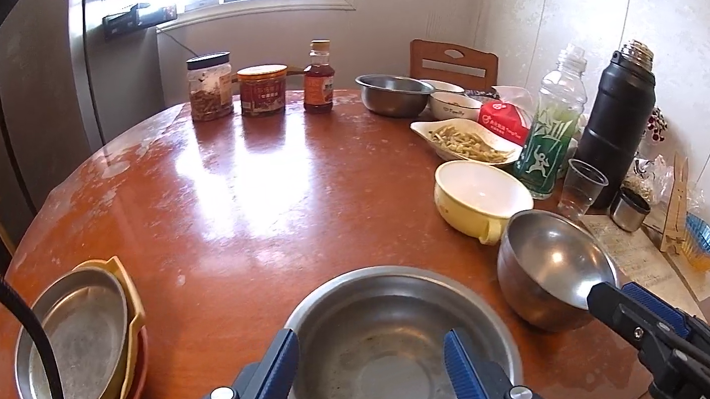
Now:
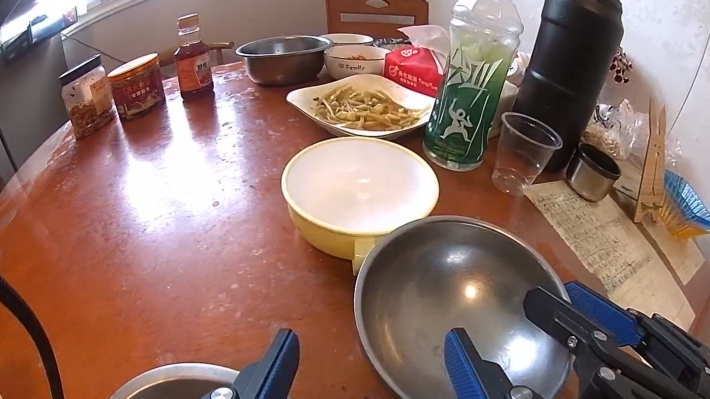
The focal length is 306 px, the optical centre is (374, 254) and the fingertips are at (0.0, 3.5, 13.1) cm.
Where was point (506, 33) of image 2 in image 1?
[575, 101]
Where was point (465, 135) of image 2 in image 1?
[543, 172]
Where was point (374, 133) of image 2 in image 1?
[481, 162]
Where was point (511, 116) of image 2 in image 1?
[574, 161]
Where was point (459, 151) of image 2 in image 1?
[538, 183]
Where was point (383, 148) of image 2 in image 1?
[494, 172]
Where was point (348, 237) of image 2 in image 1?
[485, 217]
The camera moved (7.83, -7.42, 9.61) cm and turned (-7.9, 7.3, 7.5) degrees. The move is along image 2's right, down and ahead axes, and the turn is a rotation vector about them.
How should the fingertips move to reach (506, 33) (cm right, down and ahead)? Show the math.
Same point in image 1: (575, 101)
Lens distortion: too large to triangulate
Estimated depth ≈ 19.3 cm
Right of the camera ≈ 11.4 cm
Down from the camera ≈ -19.0 cm
From the fingertips = (right, down, depth) - fingertips = (11.4, -19.0, 19.3) - (0.0, 3.5, 13.1) = (11.4, -22.5, 6.2) cm
Between the fingers? no
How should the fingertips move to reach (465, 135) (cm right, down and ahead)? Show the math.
Same point in image 1: (543, 172)
Lens distortion: too large to triangulate
Estimated depth ≈ 27.7 cm
Right of the camera ≈ 9.0 cm
Down from the camera ≈ -11.8 cm
From the fingertips = (right, down, depth) - fingertips = (9.0, -11.8, 27.7) - (0.0, 3.5, 13.1) = (9.0, -15.3, 14.6) cm
Between the fingers? no
